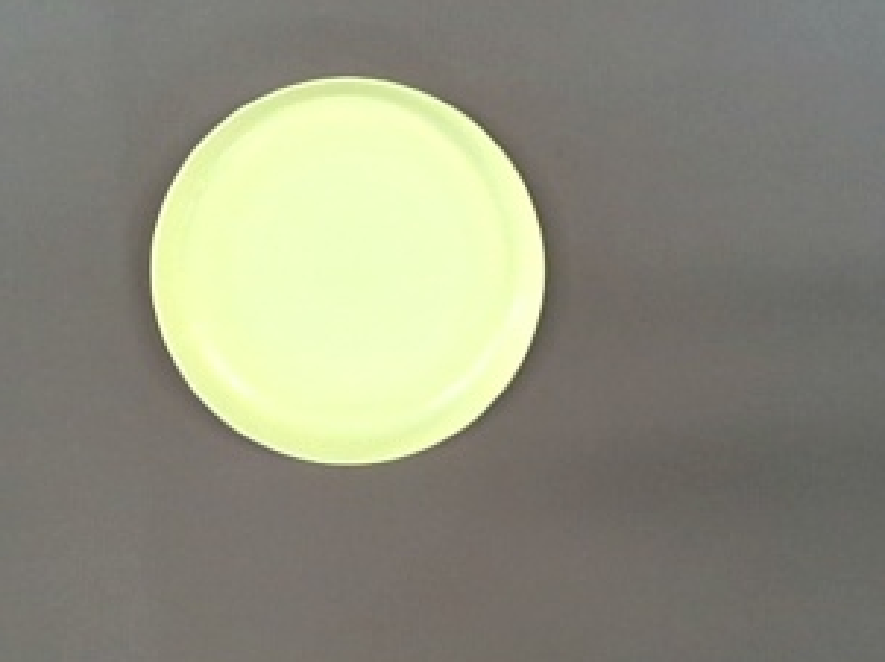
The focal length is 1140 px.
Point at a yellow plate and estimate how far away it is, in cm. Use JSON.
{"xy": [350, 273], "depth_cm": 55.0}
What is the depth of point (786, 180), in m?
0.55
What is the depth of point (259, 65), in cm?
52.6
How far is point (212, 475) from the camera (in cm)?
57.8
